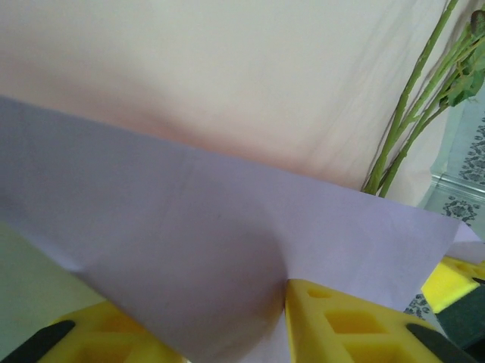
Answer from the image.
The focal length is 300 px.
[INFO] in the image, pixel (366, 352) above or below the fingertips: Below
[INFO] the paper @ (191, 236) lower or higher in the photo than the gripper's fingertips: Higher
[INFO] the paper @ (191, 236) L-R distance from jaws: Left by 0.013 meters
